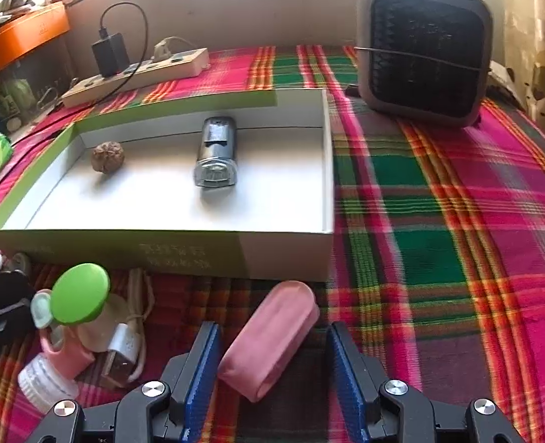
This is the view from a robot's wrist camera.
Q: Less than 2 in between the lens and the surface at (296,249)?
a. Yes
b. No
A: b
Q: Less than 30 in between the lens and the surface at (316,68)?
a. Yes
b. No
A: a
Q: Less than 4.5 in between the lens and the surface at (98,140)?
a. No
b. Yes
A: a
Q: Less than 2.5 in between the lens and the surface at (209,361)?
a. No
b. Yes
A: a
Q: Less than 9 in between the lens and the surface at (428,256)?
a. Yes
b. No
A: a
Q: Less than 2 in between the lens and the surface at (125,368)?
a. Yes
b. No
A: b
